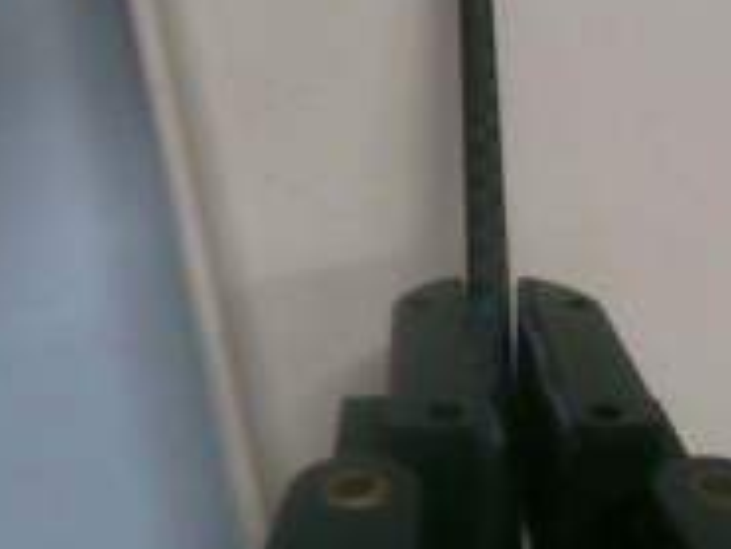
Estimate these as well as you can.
Q1. i need the depth for the spot at column 207, row 187
I need it in cm. Roughly is fine.
A1. 11

Q2. Determine whether the spot at column 448, row 148 is located at a distance greater than 7 cm from the camera. Reply YES or NO.
A2. YES

Q3. Depth estimate for the spot at column 306, row 179, please. I need it in cm. Roughly is fine.
A3. 12

Q4. What's the length of the vector from the spot at column 207, row 187 to the spot at column 653, row 274 in cm? Roughly is fine.
A4. 7

Q5. the spot at column 634, row 163 further from lens than the spot at column 511, row 298
Reply YES or NO.
A5. YES

Q6. Please report the distance between the lens and the spot at column 282, row 104. I need it in cm. Roughly is fine.
A6. 12

Q7. Work out how far the spot at column 653, row 274 is from the camera's viewpoint. I need it in cm. Roughly is fine.
A7. 13

Q8. What's the distance between the spot at column 634, row 163 and the spot at column 282, row 104 in cm? Roughly is fine.
A8. 6

